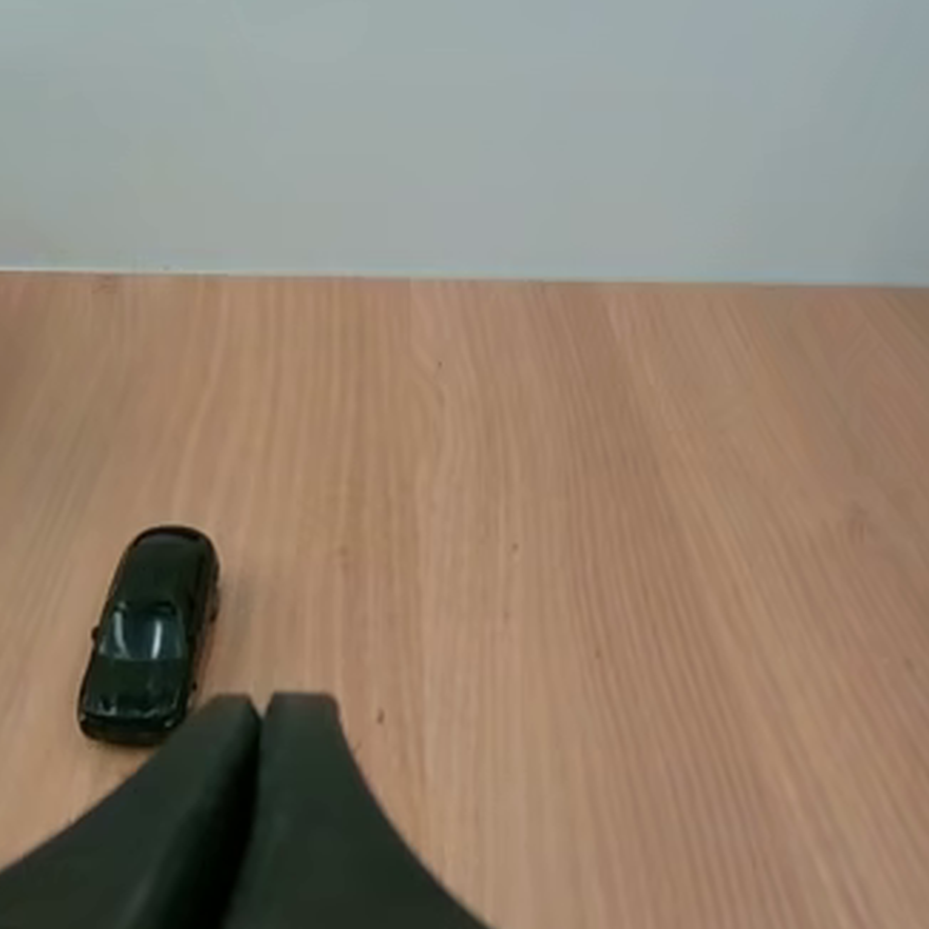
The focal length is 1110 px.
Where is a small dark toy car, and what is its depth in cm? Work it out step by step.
Pixel: (146, 631)
Opposite edges: (97, 623), (202, 648)
Size in pixels = sqrt((202 - 97)^2 + (648 - 623)^2) = 108 px
Actual size ≈ 2.8 cm
Depth = focal length * actual size / size in pixels = 1110 * 2.8 / 108 = 28.8 cm
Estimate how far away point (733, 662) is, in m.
0.300
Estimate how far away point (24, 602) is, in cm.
31.1
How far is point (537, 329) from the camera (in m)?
0.444
